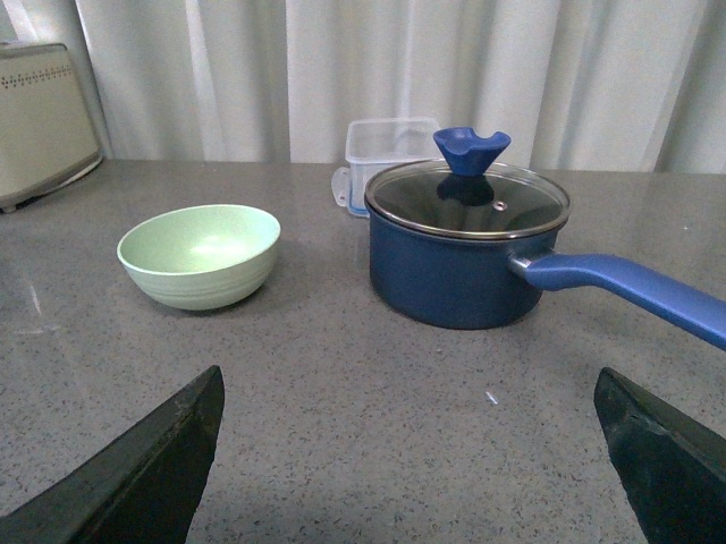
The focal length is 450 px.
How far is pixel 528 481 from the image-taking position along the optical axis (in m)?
0.250

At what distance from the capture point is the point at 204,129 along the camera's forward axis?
0.741m

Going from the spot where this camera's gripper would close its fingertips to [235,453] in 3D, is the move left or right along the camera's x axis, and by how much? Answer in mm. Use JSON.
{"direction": "left", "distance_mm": 83}

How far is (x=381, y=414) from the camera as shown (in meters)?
0.291

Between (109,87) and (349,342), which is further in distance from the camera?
(109,87)

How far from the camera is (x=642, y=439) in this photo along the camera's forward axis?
8.4 centimetres

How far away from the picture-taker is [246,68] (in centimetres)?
68.5

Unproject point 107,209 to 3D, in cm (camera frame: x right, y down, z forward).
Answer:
(-33.6, -9.0, 58.7)

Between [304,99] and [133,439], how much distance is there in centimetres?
70.1

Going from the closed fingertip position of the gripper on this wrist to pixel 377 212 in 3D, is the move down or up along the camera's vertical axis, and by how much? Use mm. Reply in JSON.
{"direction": "up", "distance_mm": 73}

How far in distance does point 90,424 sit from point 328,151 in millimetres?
565

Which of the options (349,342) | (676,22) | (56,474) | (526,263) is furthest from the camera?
(676,22)

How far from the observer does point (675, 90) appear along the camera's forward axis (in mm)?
667

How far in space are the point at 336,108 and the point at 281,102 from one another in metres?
0.091

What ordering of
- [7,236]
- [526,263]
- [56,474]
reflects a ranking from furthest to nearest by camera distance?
1. [7,236]
2. [526,263]
3. [56,474]

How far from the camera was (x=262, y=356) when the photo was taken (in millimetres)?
339

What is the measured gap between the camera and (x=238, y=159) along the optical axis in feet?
2.500

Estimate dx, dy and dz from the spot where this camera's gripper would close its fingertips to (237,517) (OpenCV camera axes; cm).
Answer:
(-7.3, 10.2, 13.1)

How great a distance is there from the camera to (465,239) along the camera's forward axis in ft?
1.031

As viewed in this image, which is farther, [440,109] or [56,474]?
[440,109]

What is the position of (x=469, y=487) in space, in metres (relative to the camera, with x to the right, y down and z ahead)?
(0.058, 0.116, 0.246)

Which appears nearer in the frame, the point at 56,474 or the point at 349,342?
the point at 56,474

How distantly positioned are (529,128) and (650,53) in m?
0.186

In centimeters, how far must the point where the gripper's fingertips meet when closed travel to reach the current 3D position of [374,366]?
23.3

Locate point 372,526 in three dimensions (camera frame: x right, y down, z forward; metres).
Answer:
(0.005, 0.127, 0.228)

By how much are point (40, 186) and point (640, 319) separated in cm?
73.2

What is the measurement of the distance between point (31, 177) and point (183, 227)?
0.323 metres
